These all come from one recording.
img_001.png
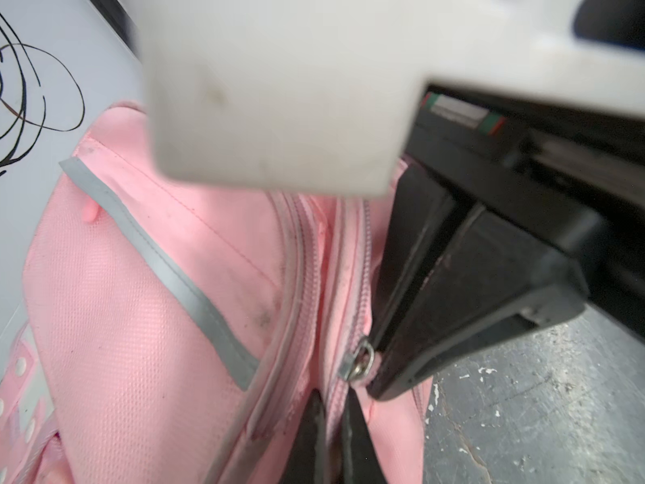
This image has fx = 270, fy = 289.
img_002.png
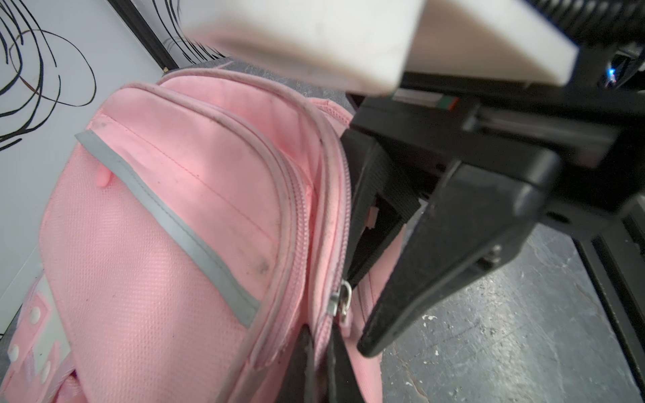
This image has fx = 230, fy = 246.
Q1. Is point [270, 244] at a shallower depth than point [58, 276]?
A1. Yes

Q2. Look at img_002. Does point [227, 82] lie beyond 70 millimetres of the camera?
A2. Yes

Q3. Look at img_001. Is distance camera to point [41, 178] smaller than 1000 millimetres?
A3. Yes

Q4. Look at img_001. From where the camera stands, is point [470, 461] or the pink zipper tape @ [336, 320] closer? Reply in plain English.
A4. Of point [470, 461] and the pink zipper tape @ [336, 320], the one in front from the camera's view is the pink zipper tape @ [336, 320].

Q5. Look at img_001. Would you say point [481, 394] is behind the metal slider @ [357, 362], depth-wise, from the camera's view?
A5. Yes

